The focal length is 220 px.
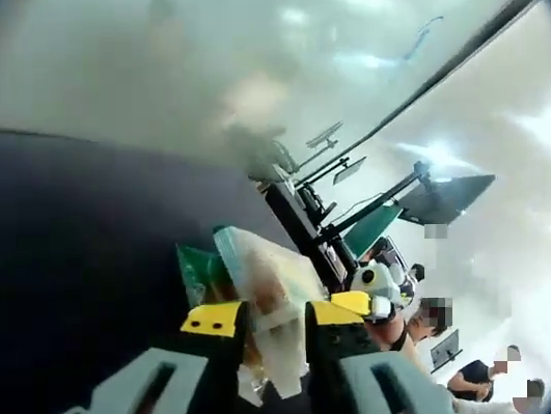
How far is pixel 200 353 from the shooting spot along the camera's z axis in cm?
6.2

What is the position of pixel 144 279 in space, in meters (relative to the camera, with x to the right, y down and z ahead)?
(-0.086, 0.047, 0.120)

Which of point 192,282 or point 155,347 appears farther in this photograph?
point 192,282

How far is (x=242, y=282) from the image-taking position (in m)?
0.126

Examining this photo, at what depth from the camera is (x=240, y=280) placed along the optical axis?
12.6 cm

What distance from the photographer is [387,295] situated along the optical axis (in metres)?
0.244

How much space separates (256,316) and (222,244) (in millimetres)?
50

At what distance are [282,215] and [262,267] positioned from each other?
1.091 m

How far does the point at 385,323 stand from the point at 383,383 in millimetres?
241

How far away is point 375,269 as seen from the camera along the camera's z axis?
28.8cm

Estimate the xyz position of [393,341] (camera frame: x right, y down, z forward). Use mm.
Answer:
(173, 193, 238)

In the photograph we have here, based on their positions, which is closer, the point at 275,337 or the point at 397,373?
the point at 397,373

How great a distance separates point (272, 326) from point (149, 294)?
3.17 inches

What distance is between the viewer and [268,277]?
0.129m

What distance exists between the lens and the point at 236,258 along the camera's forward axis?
0.132m

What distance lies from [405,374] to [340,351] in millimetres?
26

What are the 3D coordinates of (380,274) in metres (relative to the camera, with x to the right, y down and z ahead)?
(0.149, 0.094, 0.275)

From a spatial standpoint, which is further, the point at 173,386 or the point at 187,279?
the point at 187,279

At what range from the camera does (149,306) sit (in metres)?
0.110

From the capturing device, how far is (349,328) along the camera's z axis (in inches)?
3.11

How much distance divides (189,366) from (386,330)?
28.4cm
